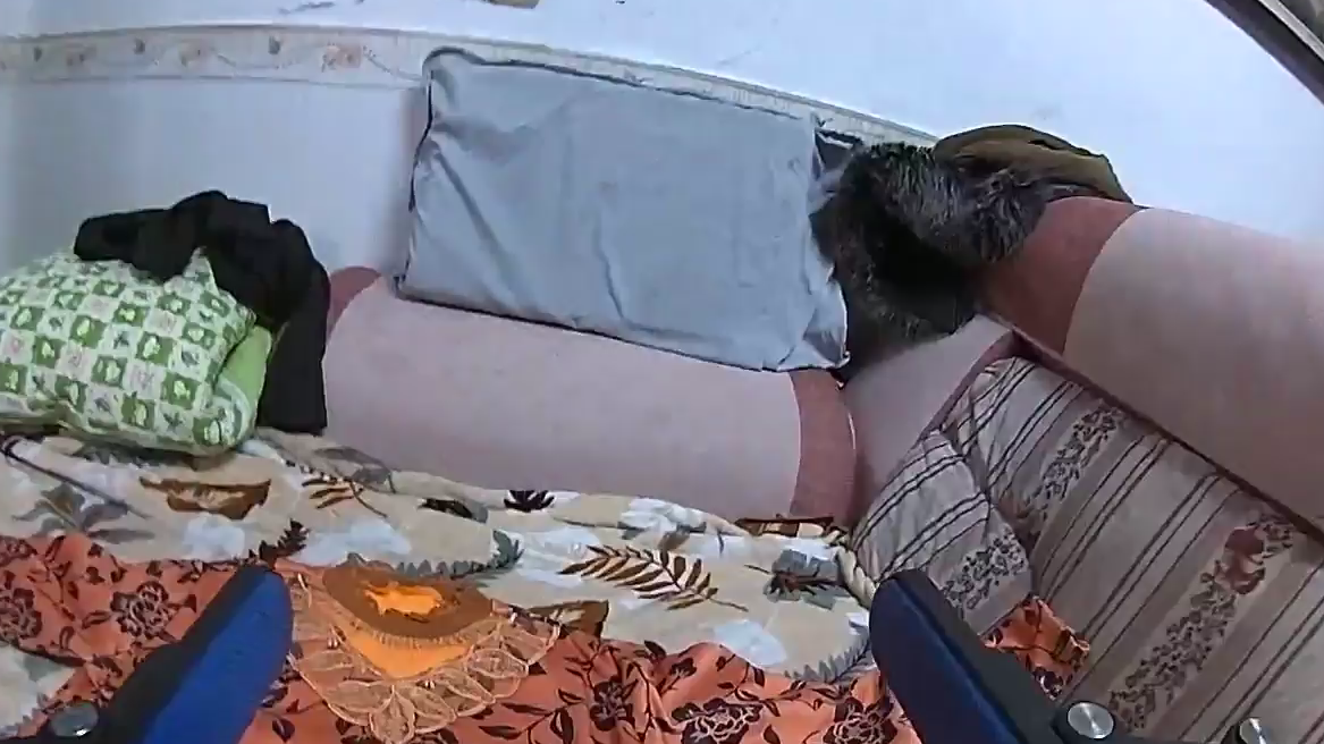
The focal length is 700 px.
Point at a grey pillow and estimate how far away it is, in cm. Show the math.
Position in the image: (609, 206)
Edge pixels: (414, 173), (816, 248)
Apparent size = √((816 − 414)² + (248 − 173)²) = 409 px
Real size ≈ 59.4 cm
Depth = focal length × real size / apparent size = 700 × 59.4 / 409 = 101.7 cm
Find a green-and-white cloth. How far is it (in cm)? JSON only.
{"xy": [99, 349], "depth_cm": 68.5}
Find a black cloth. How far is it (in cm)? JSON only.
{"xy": [263, 263], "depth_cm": 86.5}
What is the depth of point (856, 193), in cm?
95.8
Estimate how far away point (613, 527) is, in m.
0.82
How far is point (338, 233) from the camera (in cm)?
109.6
